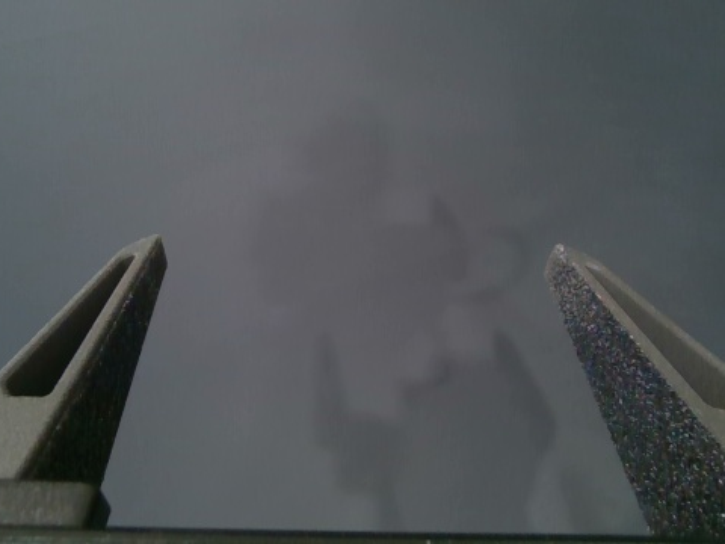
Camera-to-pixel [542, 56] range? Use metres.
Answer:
0.32 m
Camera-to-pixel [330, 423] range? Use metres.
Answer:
0.30 m
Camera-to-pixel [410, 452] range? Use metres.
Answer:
0.29 m
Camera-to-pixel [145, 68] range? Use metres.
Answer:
0.36 m
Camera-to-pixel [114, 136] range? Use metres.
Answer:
0.35 m
